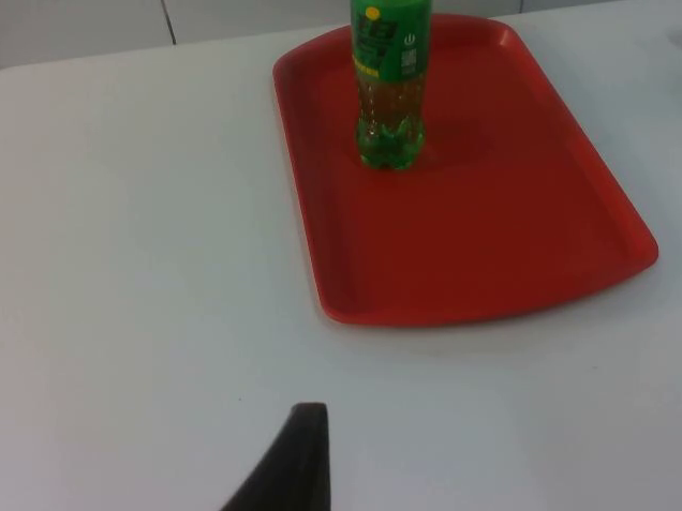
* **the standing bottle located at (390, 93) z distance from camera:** 516 mm
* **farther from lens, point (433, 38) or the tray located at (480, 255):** Point (433, 38)
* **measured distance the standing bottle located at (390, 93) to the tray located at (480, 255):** 144 mm
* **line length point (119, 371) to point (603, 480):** 322 mm
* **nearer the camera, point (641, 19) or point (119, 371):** Point (119, 371)
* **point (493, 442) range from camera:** 412 mm
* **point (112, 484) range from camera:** 407 mm
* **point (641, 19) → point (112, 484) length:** 687 mm
